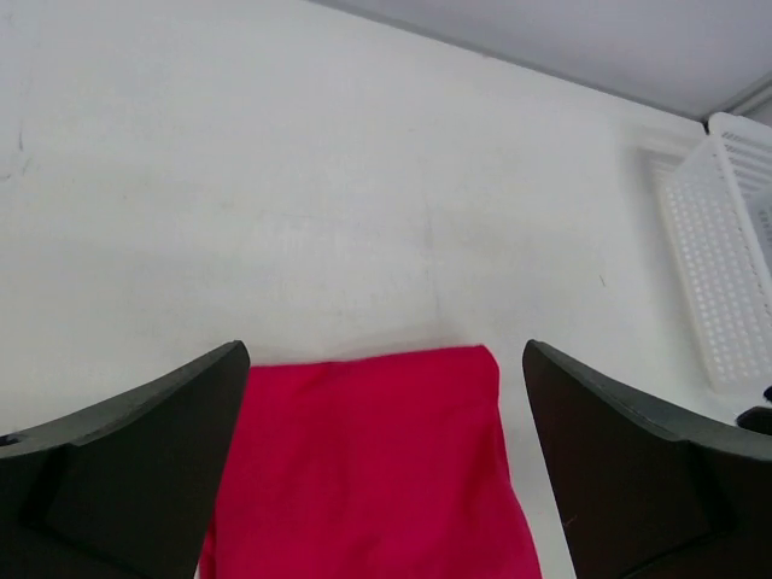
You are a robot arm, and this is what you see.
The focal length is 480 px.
How big is the sideways gap from the hand to the magenta cloth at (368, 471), and which way? Answer in centimeters.
1.3 centimeters left
remaining gripper advance to the magenta cloth?
A) 6.5 centimeters B) 11.5 centimeters C) 3.7 centimeters D) 2.1 centimeters
C
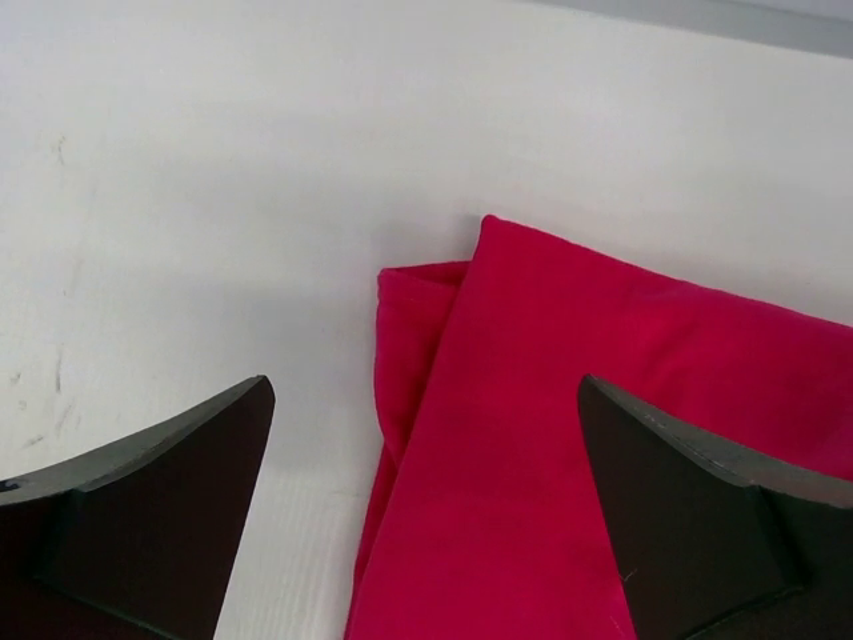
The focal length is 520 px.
How big is the sideways gap from the hand to the magenta cloth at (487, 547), and which way?
A) 2.6 centimeters right B) 2.6 centimeters left
A
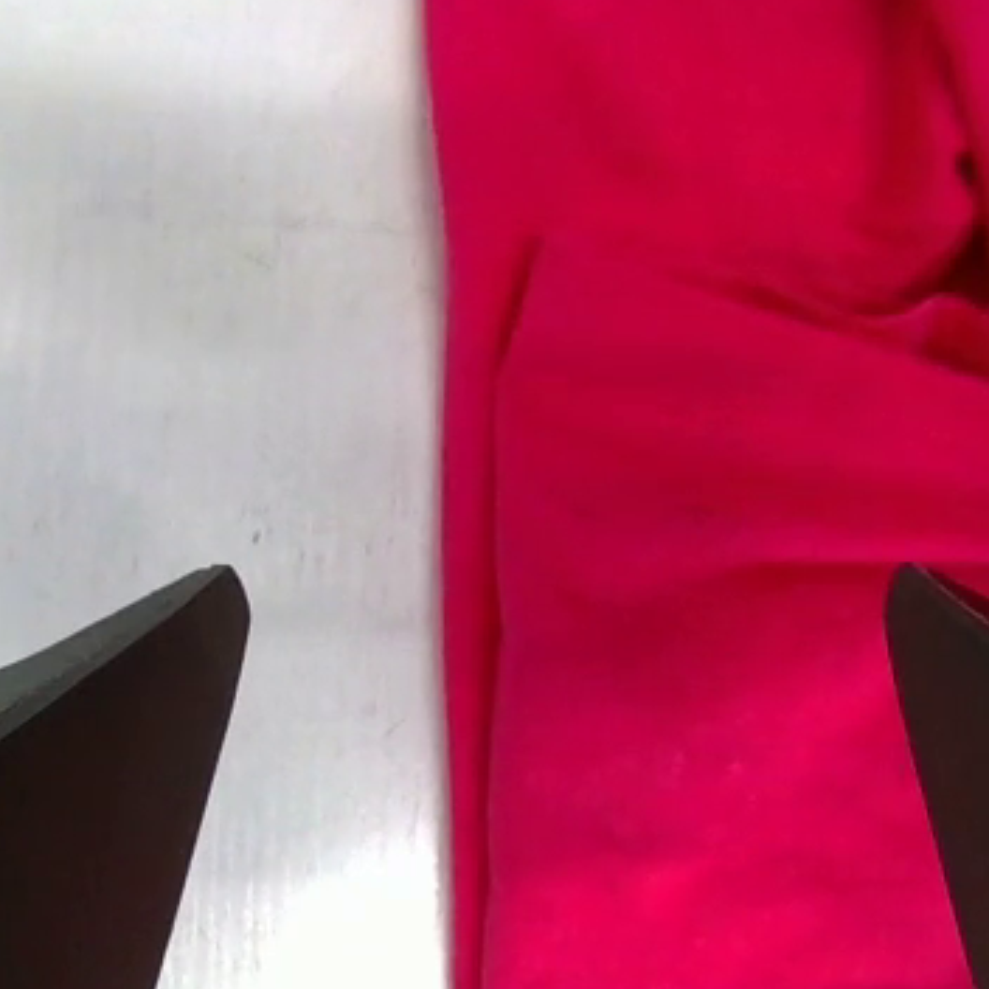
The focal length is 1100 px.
How big is the sideways gap from the hand to the magenta cloth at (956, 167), and which way?
A) 8.0 centimeters right B) 8.0 centimeters left
A
